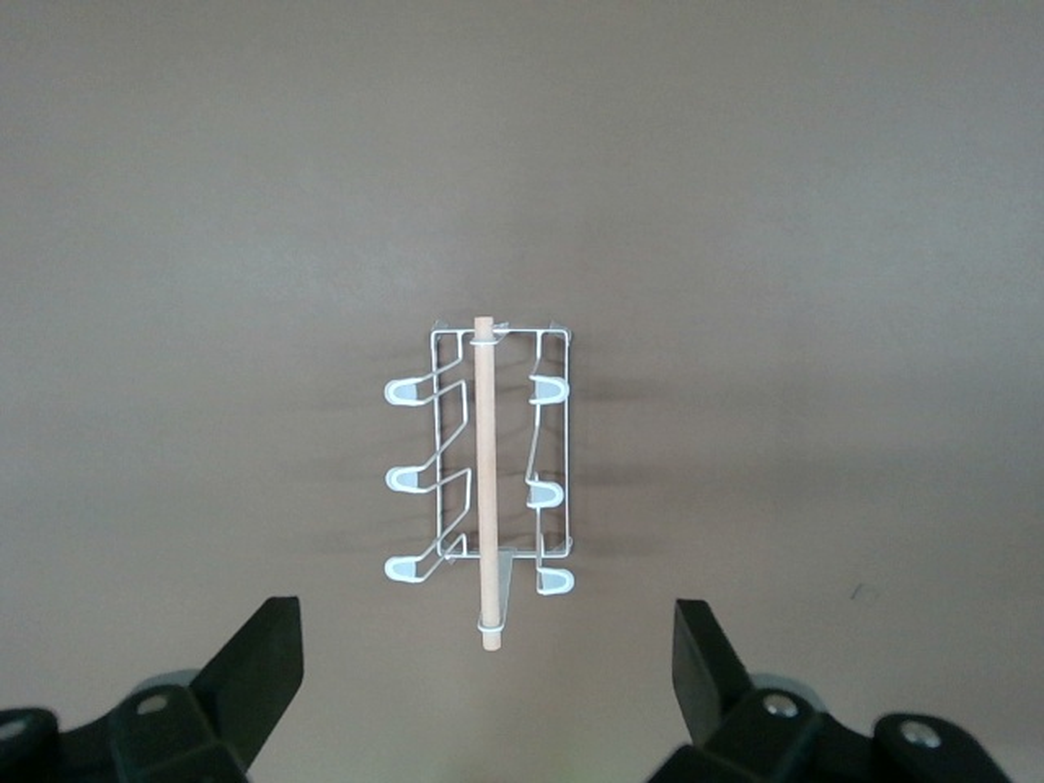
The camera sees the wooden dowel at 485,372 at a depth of 44.7 cm.
